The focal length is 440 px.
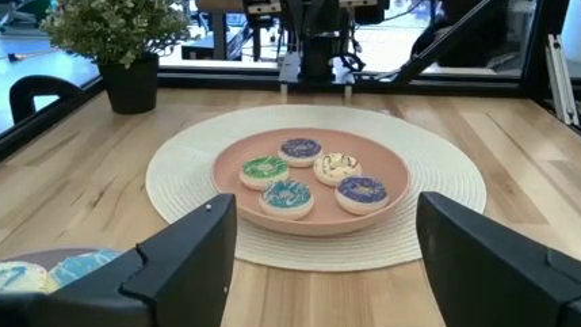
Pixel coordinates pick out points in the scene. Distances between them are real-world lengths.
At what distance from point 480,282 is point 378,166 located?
1.323ft

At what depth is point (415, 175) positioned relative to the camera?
18.69 inches

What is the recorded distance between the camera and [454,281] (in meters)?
0.087

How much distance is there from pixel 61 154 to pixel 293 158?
0.898 feet

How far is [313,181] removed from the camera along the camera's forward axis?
0.454 meters

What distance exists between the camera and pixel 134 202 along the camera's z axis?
42.4cm

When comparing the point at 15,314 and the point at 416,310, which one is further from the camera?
the point at 416,310

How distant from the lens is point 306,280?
33.5 centimetres

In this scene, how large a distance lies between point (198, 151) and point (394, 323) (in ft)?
1.019

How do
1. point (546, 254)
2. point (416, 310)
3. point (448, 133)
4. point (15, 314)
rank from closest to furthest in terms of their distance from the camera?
point (15, 314) < point (546, 254) < point (416, 310) < point (448, 133)

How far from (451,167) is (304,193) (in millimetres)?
193

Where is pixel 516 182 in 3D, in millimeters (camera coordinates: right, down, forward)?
(243, 20, 470)

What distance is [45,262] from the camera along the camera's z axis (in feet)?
1.068

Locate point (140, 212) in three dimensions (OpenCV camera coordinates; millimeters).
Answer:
(-140, 45, 410)

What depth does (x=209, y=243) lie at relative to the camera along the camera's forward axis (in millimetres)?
83

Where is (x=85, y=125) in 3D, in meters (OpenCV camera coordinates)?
(-0.277, -0.052, 0.591)

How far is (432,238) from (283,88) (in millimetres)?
647

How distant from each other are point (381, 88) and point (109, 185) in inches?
18.14

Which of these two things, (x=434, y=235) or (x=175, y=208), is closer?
(x=434, y=235)

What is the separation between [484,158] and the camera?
519mm

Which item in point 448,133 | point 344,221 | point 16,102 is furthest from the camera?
point 16,102

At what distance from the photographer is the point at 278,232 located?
0.382 meters

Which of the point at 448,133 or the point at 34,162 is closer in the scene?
the point at 34,162
